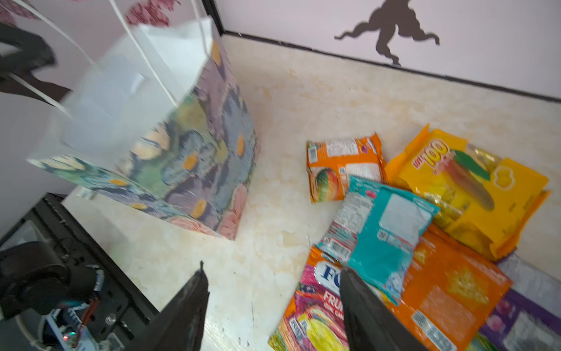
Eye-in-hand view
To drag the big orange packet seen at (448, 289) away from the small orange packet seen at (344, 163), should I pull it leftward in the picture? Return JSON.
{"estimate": "no"}
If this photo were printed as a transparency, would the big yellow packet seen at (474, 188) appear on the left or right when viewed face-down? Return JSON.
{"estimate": "left"}
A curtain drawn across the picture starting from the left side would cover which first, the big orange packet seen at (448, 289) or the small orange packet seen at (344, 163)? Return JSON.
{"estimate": "the small orange packet"}
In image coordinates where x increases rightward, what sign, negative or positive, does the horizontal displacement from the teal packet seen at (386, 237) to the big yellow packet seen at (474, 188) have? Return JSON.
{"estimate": "positive"}
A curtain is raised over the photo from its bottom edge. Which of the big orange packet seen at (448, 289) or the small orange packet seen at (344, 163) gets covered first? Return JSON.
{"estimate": "the big orange packet"}
